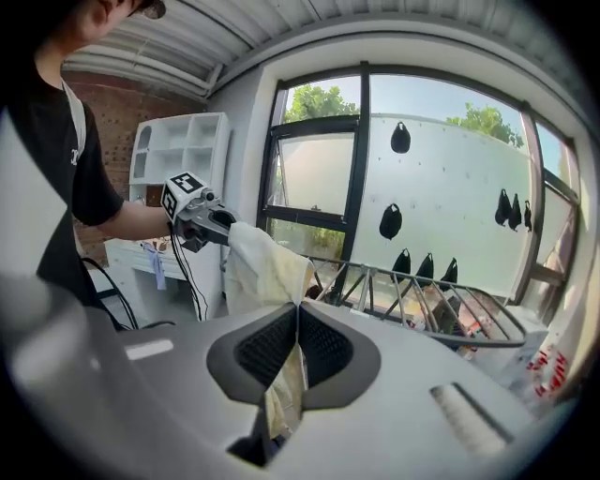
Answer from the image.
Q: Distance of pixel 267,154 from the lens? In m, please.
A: 1.274
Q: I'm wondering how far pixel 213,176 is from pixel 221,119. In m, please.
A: 0.493
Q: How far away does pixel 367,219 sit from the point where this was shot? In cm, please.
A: 102.1
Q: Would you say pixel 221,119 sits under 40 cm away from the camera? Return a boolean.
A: False
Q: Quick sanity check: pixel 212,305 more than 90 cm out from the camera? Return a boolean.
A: True
